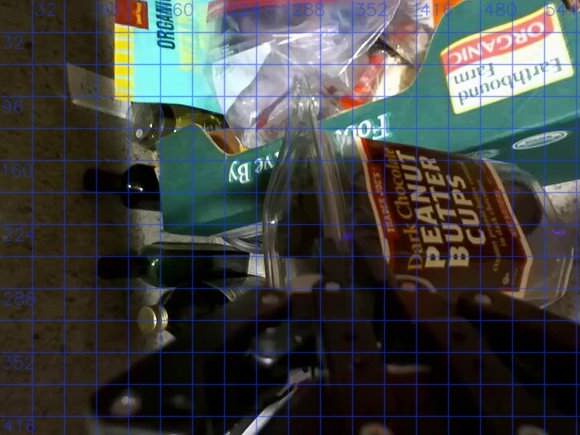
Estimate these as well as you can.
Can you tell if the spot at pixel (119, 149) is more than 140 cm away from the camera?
no
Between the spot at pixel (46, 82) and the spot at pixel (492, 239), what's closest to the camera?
spot at pixel (492, 239)
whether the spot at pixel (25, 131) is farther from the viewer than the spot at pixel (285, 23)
yes
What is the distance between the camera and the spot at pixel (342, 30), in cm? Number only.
43.0
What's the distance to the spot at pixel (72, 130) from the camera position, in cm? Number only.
63.1
